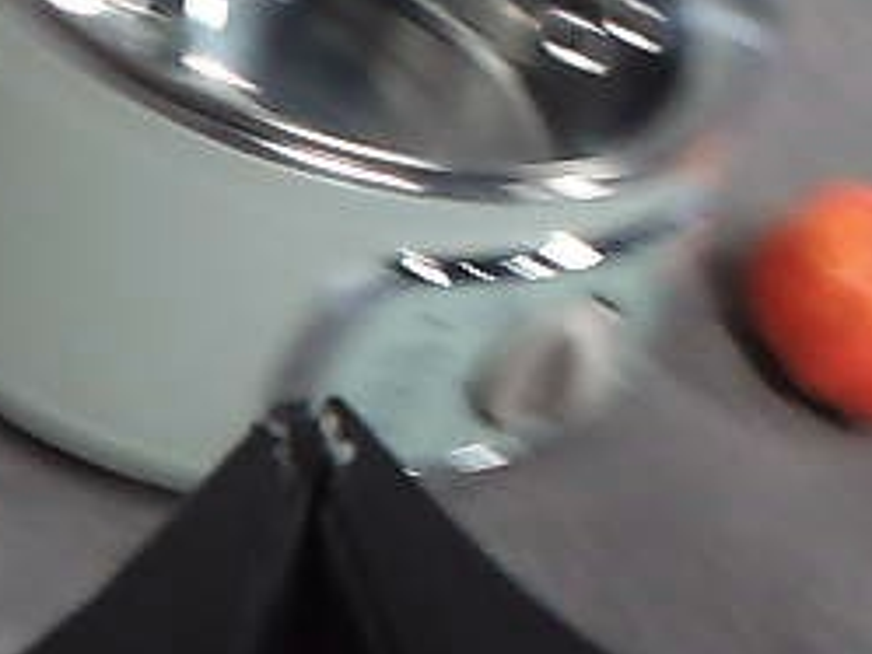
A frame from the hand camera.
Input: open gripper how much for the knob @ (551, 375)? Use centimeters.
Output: 4.0 cm
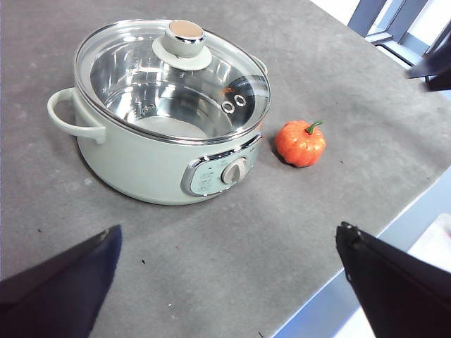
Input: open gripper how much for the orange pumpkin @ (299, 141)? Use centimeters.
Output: 8.1 cm
